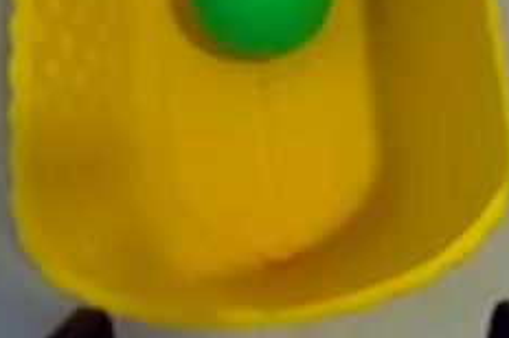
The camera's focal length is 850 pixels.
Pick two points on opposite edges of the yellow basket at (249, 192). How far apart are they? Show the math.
Physical size: about 19.0 cm
Edge pixels: (12, 47), (501, 47)
Apparent size = 501 - 12 = 489 px
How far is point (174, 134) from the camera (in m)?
0.428
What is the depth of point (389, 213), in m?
0.415
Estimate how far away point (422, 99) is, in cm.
40.2
